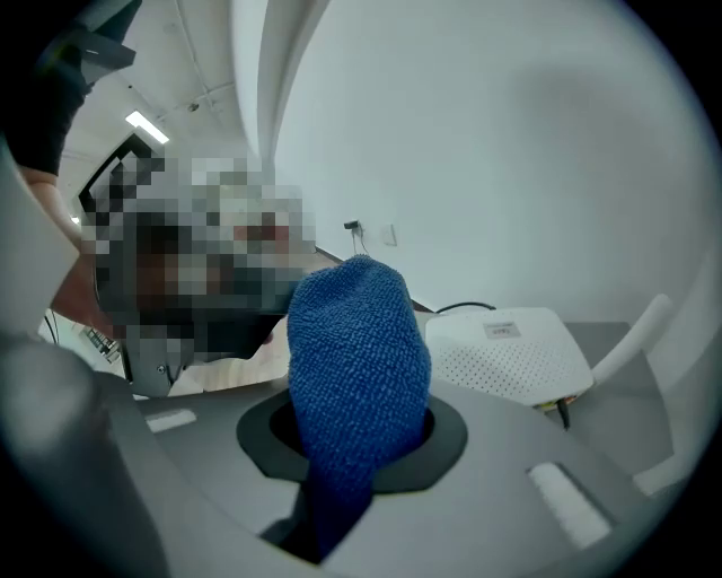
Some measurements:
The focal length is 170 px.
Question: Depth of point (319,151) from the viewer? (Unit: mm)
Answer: 774 mm

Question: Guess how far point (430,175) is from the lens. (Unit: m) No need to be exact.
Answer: 0.38 m

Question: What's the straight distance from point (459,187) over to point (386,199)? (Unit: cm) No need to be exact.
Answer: 29 cm

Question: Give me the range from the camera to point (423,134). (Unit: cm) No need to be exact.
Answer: 32 cm

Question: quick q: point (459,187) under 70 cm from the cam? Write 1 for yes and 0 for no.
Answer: 1

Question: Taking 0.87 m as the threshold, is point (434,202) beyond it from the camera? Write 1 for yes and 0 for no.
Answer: 0

